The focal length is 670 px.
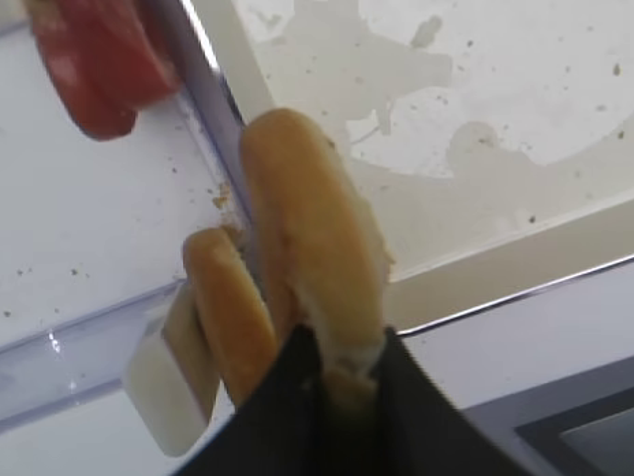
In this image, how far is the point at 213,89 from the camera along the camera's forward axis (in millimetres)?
233

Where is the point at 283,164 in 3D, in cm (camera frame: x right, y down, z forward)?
(-0.5, -1.2, 10.6)

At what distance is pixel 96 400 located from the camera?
0.934 ft

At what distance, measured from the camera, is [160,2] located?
21.0 cm

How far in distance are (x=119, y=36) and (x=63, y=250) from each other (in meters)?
0.12

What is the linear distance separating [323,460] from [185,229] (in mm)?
167

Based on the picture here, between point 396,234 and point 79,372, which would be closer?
point 396,234

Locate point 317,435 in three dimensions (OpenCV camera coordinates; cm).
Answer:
(0.0, 2.7, 9.4)

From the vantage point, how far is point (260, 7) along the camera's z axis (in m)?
0.22

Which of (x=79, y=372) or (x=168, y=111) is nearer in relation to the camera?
(x=168, y=111)

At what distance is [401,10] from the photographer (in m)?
0.22

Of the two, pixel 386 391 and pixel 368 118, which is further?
pixel 368 118

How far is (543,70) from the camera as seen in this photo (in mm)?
228

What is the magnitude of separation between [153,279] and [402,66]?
0.408 feet

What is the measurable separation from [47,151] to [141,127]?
0.115ft

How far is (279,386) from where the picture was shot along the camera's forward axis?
0.09 m

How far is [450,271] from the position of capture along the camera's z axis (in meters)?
0.26

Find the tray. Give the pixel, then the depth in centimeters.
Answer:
(558, 245), 24.4 centimeters
